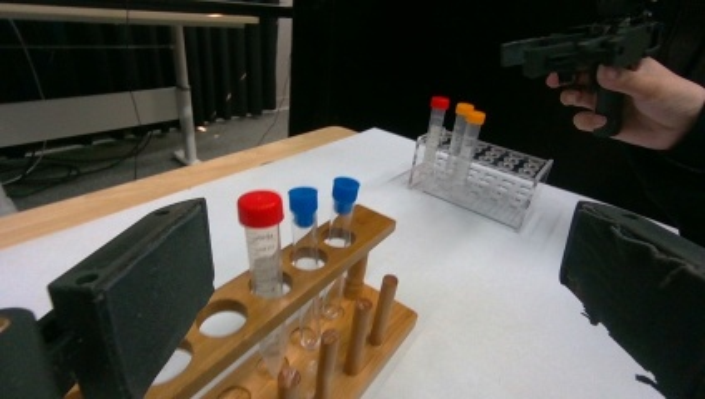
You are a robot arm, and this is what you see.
> Need depth of the surface at x=419, y=369 from the camera.
25.2 cm
> Need depth of the surface at x=258, y=187 from the camera.
45.8 cm
> Need depth of the surface at x=122, y=303 from the camera.
5.7 cm
> Need depth of the surface at x=657, y=75 from the camera.
31.1 cm
> Need depth of the surface at x=93, y=190 from the camera.
154.6 cm
